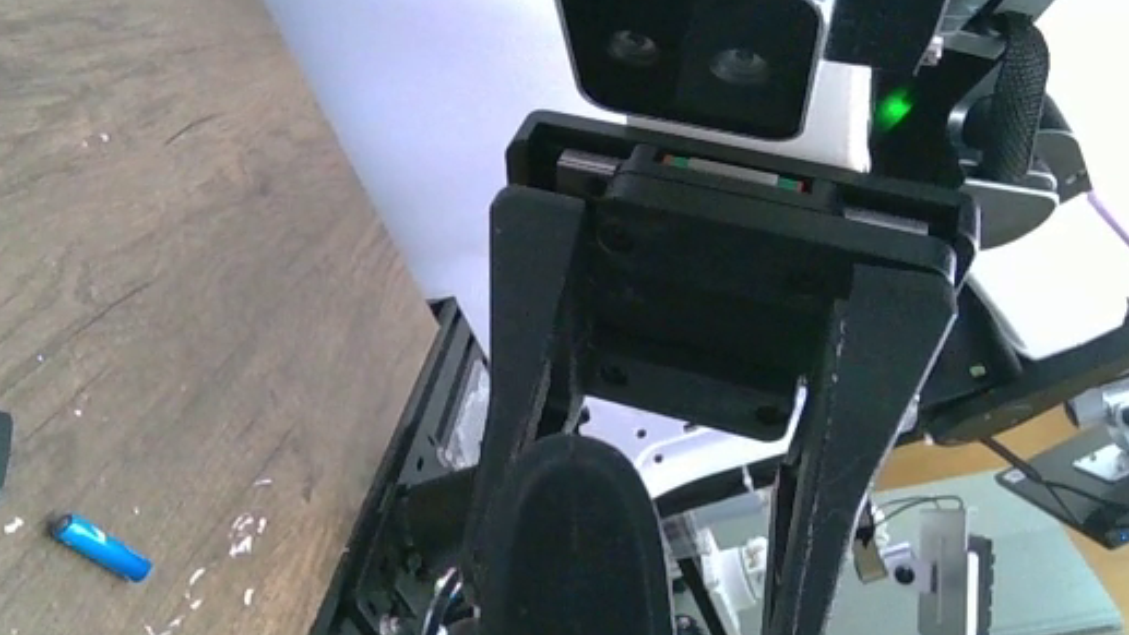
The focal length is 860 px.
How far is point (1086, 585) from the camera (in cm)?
349.1
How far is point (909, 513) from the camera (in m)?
1.023
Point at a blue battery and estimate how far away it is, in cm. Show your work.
Pixel: (68, 529)
Endpoints: (54, 520), (147, 573)
Apparent size = √((147 - 54)² + (573 - 520)²) = 107 px
Real size ≈ 4.4 cm
Depth = focal length · real size / apparent size = 860 · 4.4 / 107 = 35.4 cm
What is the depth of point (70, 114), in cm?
42.1
